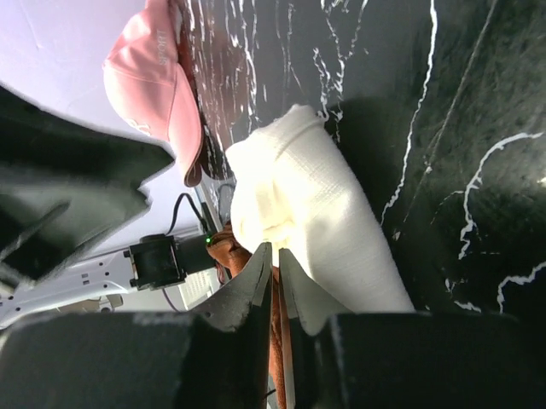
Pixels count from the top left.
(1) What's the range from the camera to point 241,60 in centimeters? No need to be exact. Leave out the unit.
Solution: 23
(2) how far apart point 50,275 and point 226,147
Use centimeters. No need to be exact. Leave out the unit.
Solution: 21
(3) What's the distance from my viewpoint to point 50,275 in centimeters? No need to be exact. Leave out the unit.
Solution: 17
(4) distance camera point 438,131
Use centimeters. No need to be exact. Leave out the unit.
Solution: 9
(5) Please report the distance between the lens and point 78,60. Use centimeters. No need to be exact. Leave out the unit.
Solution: 60
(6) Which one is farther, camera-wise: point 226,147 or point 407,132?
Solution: point 226,147
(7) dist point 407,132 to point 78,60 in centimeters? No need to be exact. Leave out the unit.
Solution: 68
